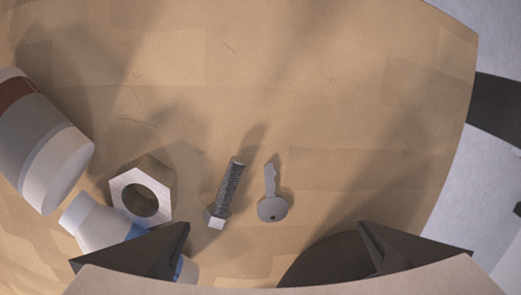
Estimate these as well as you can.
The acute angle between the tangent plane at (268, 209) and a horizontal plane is 0 deg.
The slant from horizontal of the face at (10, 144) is 29 deg.
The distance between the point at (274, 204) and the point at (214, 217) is 0.04m.
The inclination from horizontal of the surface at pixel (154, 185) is 0 deg.
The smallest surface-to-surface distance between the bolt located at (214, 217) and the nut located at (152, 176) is 0.02m.
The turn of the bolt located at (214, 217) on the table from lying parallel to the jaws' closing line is 69 deg.
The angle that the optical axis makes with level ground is 67 deg.
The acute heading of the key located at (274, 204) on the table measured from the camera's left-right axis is 87 deg.
